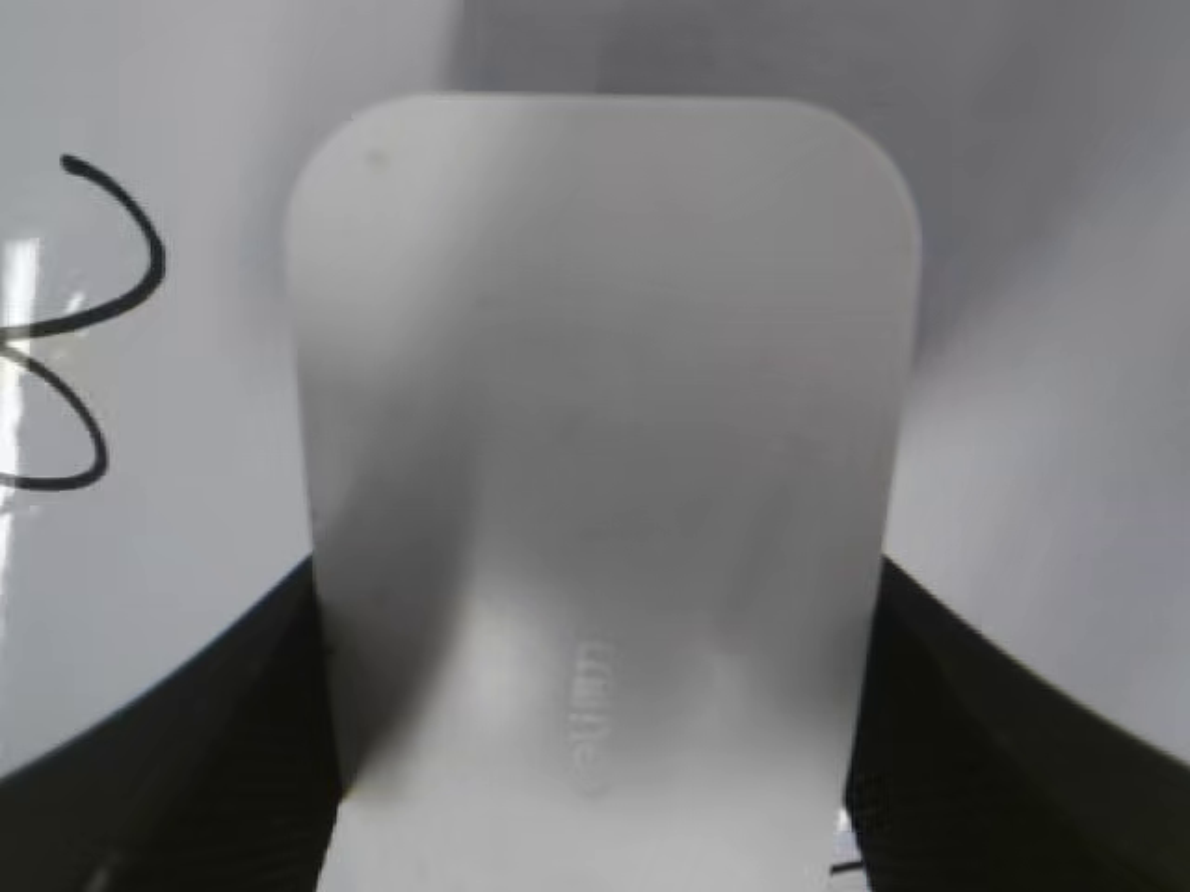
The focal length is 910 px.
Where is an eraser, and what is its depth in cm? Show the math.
Location: (595, 426)
Edges: (309, 493), (887, 493)
Span in the image = 887 - 309 = 578 px
Real span ≈ 5.8 cm
Depth = focal length · real span / span in the image = 910 · 5.8 / 578 = 9.1 cm
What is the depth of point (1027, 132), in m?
0.146
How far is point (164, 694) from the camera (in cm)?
8.3
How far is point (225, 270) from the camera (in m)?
0.151
